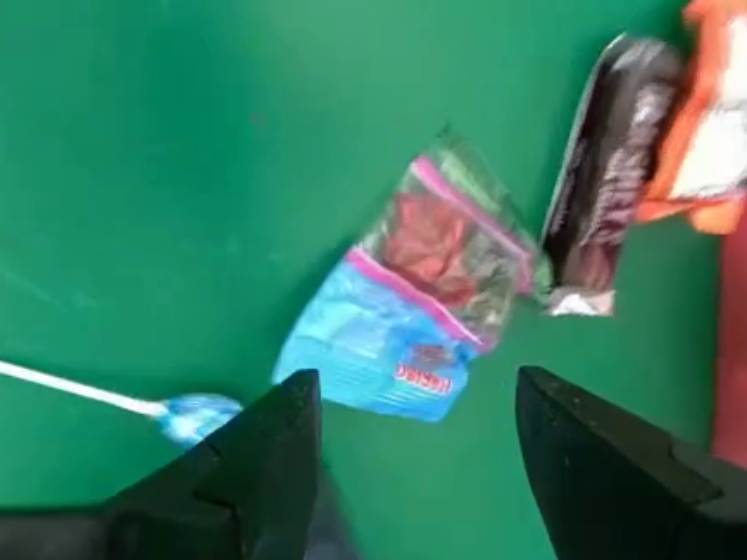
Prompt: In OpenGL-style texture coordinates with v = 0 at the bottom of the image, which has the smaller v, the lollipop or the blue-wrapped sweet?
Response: The lollipop

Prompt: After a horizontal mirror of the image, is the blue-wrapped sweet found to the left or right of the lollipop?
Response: Left

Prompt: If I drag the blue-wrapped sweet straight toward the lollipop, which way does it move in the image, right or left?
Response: Left

